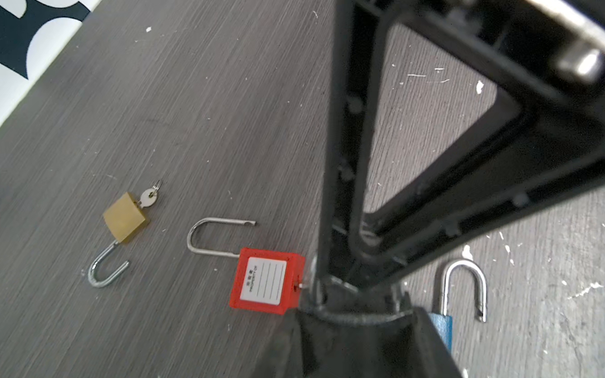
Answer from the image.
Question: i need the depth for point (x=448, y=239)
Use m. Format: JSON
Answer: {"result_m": 0.065}

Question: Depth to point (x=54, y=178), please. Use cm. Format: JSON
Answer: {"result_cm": 35.9}

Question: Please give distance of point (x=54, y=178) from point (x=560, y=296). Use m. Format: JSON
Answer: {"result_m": 0.464}

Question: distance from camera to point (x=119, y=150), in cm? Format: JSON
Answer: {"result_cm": 34.5}

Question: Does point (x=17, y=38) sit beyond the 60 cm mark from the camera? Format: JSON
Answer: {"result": false}

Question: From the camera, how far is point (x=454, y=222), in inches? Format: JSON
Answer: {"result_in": 2.5}

